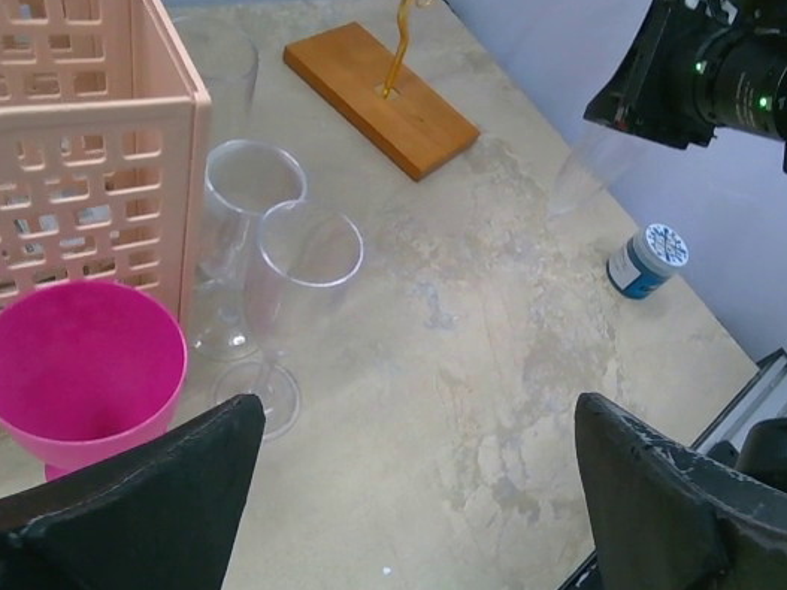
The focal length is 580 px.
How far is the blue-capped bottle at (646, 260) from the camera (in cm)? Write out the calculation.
Real size ≈ 9.0 cm
Edges: (616, 288), (676, 234)
Size in the image = √((676 − 616)² + (288 − 234)²) = 81 px
Distance from the camera = focal length × real size / size in the image = 580 × 9.0 / 81 = 64.4 cm
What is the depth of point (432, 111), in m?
0.69
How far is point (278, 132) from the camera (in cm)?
60.3
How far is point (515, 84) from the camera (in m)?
0.83
